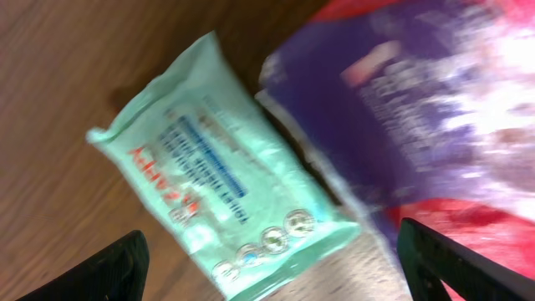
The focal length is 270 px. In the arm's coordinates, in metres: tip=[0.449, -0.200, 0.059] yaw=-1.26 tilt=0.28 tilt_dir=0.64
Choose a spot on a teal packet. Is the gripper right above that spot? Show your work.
Teal packet: pixel (221, 183)
Going straight down, the gripper lands at: (273, 205)
Error right in the image ≈ -0.025 m
Error up in the image ≈ 0.011 m
Image right, in the arm's axes = (cos(yaw), sin(yaw)) = (cos(-1.26), sin(-1.26)) = (0.306, -0.952)
Image up, in the arm's axes = (-sin(yaw), cos(yaw)) = (0.952, 0.306)
Move = error right * image right + error up * image up = -0.025 * (0.306, -0.952) + 0.011 * (0.952, 0.306) = (0.003, 0.027) m
Target = tip + move = (0.449, -0.200) + (0.003, 0.027) = (0.452, -0.173) m
Length of the move = sqrt(0.003^2 + 0.027^2) = 0.027 m
Lined up (within 0.02 m)? 0.027 >= 0.02, so no
